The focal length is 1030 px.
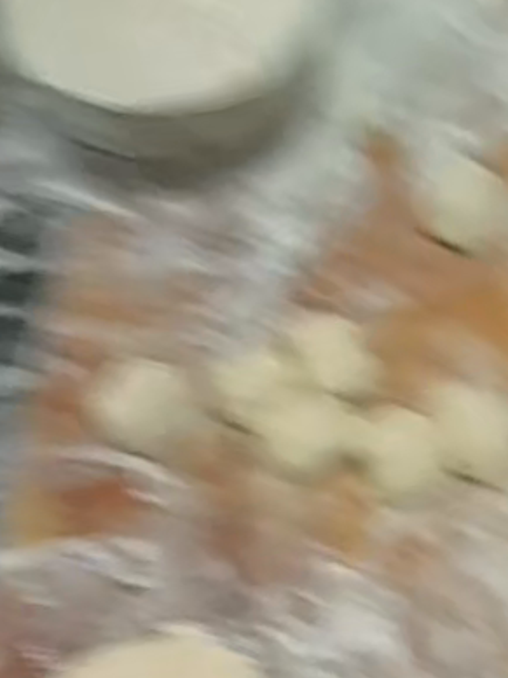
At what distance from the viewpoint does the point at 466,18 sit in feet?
2.369

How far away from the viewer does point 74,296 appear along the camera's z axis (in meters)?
0.636

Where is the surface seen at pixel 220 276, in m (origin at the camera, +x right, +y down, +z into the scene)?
(-0.019, -0.036, 0.638)

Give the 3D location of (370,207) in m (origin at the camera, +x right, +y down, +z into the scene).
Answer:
(0.073, -0.080, 0.648)

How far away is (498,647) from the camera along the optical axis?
19.35 inches

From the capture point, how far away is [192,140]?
648 millimetres

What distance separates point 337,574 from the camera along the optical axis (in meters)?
0.524

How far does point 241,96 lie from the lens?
2.135ft

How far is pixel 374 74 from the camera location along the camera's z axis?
0.709m

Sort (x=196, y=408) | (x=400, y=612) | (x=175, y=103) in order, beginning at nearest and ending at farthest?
(x=400, y=612)
(x=196, y=408)
(x=175, y=103)

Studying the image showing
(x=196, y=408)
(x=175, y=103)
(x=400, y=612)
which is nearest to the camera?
(x=400, y=612)

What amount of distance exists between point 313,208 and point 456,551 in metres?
0.241

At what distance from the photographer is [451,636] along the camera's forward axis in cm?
49.8

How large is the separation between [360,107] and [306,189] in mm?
74

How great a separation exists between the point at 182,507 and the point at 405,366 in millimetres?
147

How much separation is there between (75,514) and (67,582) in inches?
1.49

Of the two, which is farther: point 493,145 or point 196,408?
point 493,145

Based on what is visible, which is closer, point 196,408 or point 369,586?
point 369,586

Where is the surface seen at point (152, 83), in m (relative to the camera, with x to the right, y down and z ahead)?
(-0.057, -0.146, 0.639)

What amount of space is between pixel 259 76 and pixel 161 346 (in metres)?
0.178

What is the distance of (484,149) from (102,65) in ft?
0.774

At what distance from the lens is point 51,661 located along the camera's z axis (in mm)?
521
